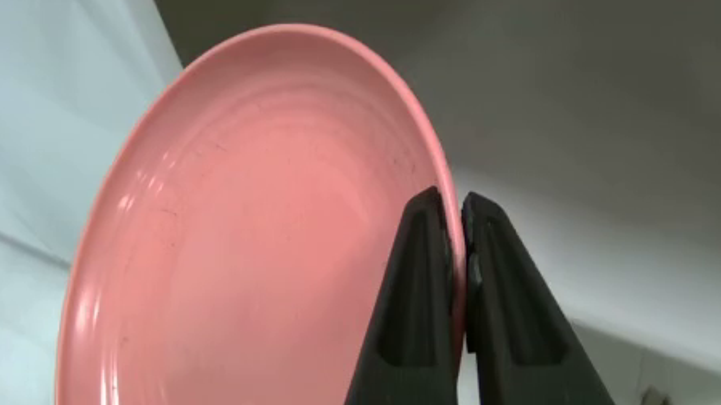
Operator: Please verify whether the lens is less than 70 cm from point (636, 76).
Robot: yep
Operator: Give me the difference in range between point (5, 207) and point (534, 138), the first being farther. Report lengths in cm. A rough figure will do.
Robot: approx. 28 cm
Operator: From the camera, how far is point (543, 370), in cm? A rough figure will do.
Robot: approx. 7 cm
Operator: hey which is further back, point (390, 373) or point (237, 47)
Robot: point (237, 47)
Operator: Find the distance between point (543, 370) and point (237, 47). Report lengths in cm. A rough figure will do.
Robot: approx. 13 cm
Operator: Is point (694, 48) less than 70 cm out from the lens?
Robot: yep
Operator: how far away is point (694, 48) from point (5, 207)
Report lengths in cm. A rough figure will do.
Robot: approx. 78 cm
